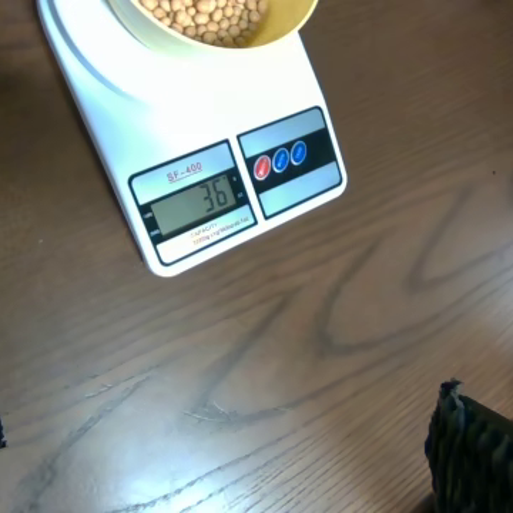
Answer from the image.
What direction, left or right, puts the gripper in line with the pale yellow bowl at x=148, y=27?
Left.
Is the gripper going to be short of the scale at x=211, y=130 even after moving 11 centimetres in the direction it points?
Yes.
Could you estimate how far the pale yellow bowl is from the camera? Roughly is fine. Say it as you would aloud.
Twenty-one centimetres.
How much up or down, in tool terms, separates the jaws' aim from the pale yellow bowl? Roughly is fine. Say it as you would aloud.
Seven centimetres up.
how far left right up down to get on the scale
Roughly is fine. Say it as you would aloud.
Zero centimetres to the left and two centimetres up.
